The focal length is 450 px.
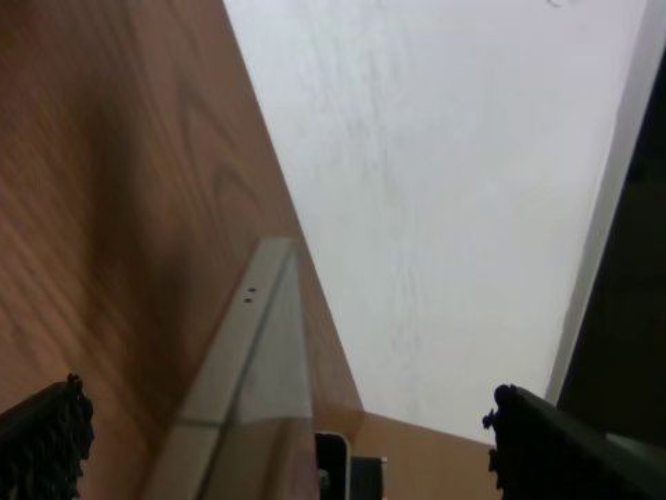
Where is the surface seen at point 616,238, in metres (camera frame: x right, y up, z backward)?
(0.359, 0.015, -0.594)

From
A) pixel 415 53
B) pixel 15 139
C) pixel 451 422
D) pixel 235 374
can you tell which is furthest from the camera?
pixel 451 422

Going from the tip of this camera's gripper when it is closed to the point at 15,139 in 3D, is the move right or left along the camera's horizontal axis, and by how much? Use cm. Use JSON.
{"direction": "left", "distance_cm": 19.8}

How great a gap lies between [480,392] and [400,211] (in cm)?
44.1

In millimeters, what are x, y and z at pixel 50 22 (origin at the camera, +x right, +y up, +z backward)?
(-190, 153, -289)

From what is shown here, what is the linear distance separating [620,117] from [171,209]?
1.368ft

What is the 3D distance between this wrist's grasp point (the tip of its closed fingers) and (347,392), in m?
0.908

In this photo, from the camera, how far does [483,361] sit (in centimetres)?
76.6

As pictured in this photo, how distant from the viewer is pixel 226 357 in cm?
7.3

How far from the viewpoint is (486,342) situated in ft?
2.381

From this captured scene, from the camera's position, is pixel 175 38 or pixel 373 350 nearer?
pixel 175 38

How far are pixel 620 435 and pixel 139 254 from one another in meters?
0.941

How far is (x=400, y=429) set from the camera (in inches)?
40.20

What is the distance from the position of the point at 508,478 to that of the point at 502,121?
1.379ft

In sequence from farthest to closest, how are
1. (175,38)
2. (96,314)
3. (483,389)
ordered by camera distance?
(483,389) → (175,38) → (96,314)

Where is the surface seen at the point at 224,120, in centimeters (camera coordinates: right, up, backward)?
(-11.7, 13.8, -47.3)

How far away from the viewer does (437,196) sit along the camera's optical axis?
54.6 cm

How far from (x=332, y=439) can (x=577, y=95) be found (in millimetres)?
370

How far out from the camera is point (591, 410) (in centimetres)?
85.8

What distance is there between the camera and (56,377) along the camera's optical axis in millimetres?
326

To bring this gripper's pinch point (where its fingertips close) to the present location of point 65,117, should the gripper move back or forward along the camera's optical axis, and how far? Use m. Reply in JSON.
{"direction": "forward", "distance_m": 0.212}

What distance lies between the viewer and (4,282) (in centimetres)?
28.1

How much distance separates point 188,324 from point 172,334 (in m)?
0.024

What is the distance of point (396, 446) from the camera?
0.997m

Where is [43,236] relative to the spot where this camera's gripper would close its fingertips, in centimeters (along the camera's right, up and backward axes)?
(-19.6, 4.3, -20.8)

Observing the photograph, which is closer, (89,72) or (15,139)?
(15,139)
